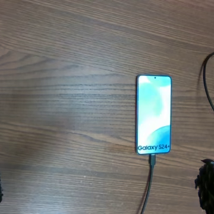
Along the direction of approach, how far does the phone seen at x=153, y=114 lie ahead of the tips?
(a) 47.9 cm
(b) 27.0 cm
(b)
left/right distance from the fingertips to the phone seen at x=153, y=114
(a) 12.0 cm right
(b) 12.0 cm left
(a)
